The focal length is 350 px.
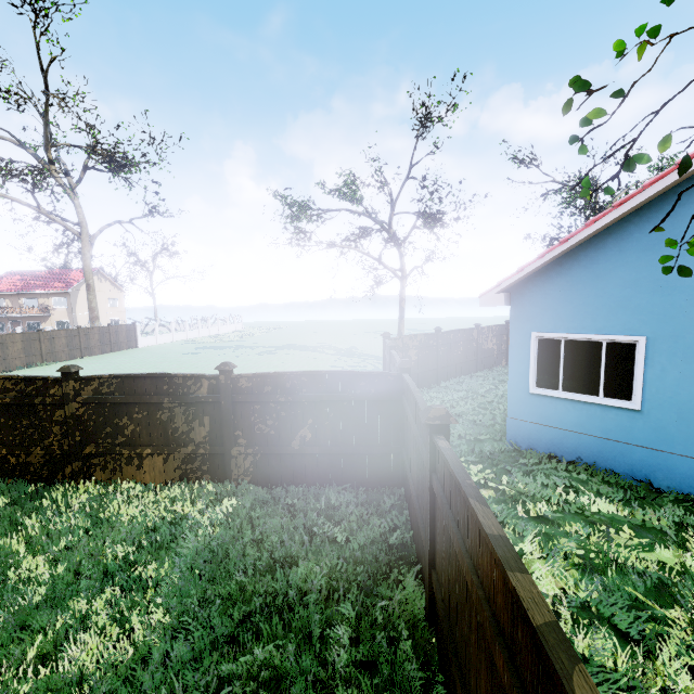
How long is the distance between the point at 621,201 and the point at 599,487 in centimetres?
526

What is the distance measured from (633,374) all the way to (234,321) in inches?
2303

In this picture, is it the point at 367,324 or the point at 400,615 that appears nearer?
the point at 400,615

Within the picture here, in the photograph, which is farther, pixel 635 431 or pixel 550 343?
pixel 550 343

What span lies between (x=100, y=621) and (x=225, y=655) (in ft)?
4.87

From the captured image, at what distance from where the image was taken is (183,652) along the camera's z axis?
353 centimetres

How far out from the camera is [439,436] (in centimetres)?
327

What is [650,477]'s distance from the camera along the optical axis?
6.59 metres

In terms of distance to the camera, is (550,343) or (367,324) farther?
(367,324)

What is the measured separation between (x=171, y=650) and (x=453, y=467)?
350 cm

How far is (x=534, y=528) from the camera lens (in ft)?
18.2

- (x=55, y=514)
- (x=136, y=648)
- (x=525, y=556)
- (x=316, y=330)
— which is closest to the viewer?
(x=136, y=648)

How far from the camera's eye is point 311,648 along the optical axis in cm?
342

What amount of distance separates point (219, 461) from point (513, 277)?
740cm

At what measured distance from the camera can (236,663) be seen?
326 centimetres

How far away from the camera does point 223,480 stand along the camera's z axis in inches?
270

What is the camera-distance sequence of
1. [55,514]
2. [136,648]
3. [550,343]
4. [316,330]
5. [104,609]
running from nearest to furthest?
[136,648] → [104,609] → [55,514] → [550,343] → [316,330]

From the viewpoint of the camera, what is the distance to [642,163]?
8.25 ft

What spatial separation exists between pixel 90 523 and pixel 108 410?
202 centimetres

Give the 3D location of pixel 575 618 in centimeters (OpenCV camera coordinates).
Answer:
(262, 312, 399)

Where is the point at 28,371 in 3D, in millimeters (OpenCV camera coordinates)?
(-20063, 1538, 21875)

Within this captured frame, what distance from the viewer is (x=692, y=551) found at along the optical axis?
484 centimetres

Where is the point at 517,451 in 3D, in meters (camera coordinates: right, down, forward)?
(4.09, 2.50, 8.30)
